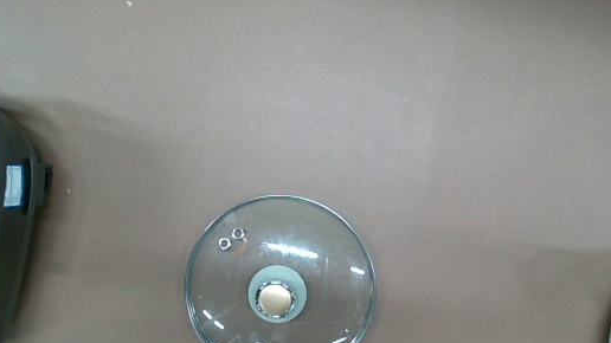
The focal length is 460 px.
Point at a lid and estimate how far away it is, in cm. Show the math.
Pixel: (281, 276)
Edges: (186, 288), (374, 288)
Span in the image = 374 - 186 = 188 px
True span ≈ 24.0 cm
Distance from the camera = focal length * true span / span in the image = 460 * 24.0 / 188 = 58.7 cm
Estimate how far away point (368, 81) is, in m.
0.573
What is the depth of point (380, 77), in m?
0.573
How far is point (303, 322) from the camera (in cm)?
59.0
